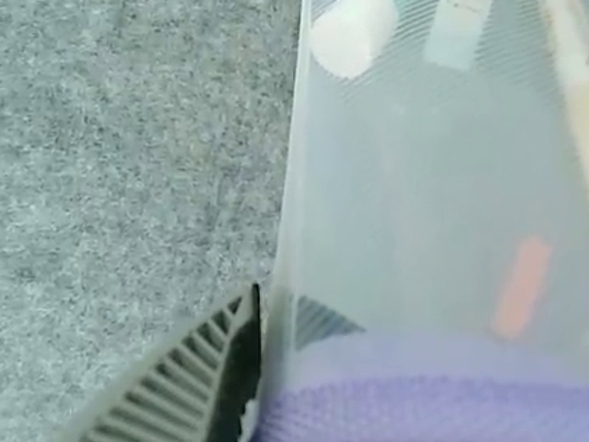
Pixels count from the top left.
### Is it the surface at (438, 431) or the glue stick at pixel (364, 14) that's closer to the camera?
The surface at (438, 431)

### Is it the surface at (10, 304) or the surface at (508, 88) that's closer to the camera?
The surface at (508, 88)

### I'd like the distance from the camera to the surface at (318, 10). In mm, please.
Approx. 228 mm

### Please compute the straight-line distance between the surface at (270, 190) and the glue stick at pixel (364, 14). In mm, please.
Approx. 73 mm

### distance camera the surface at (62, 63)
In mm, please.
Approx. 236 mm

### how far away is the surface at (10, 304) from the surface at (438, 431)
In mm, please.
Approx. 209 mm

